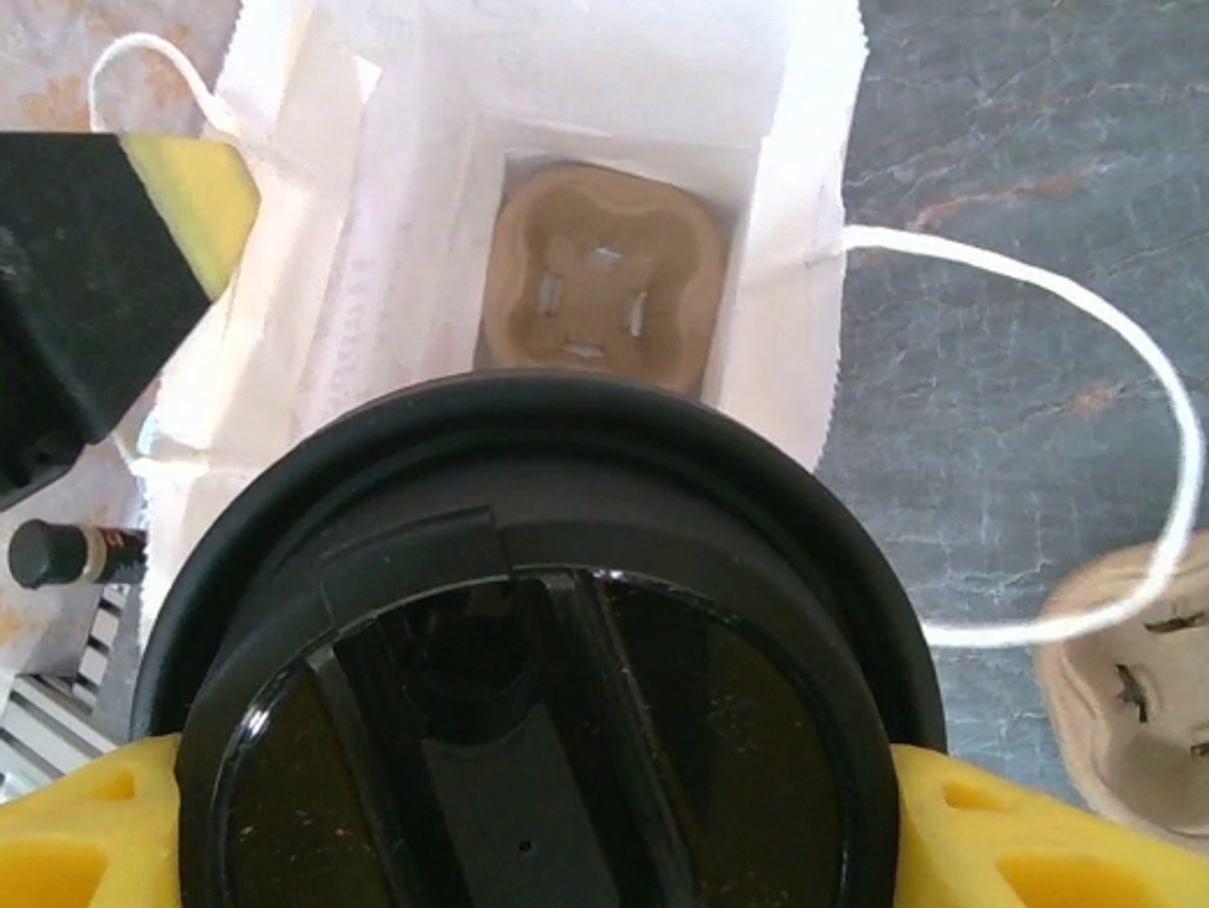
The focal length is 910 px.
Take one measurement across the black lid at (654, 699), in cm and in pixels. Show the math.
True span ≈ 8.8 cm
Opposite edges: (137, 699), (936, 699)
Span in pixels = 936 − 137 = 799 px
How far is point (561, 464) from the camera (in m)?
0.096
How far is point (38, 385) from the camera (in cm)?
17.1
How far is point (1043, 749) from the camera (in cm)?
37.6
